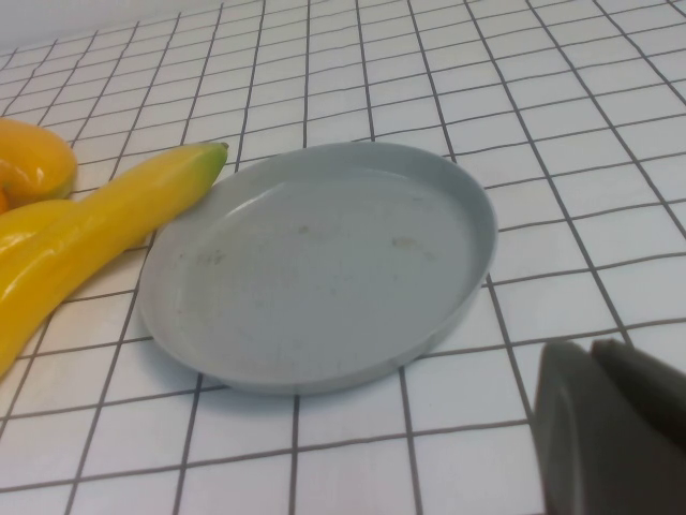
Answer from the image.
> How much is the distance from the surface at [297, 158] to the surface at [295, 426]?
19 centimetres
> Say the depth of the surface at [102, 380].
31 centimetres
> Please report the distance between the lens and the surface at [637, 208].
33 centimetres
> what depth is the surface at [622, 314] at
28 centimetres
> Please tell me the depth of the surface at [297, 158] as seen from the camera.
40 centimetres
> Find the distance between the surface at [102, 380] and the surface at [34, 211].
13 centimetres
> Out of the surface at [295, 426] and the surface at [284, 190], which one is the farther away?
the surface at [284, 190]
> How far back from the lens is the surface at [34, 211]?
38 centimetres
